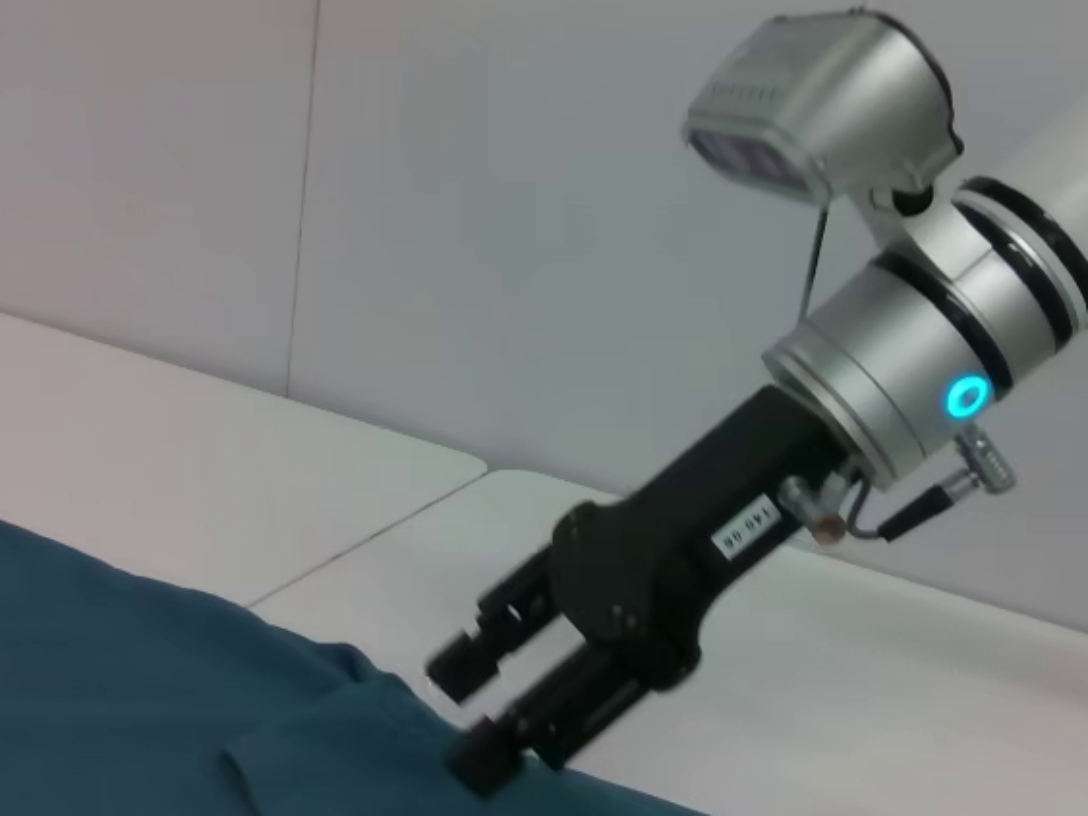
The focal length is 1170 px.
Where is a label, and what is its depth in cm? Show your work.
Pixel: (760, 515)
Opposite edges: (719, 550), (772, 505)
Size in the image = √((772 − 719)² + (550 − 505)²) = 70 px
Physical size ≈ 2.3 cm
Depth = focal length × physical size ÷ size in the image = 1170 × 2.3 ÷ 70 = 38.4 cm
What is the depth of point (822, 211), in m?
0.75
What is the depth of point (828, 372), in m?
0.39
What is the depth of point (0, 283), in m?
1.04
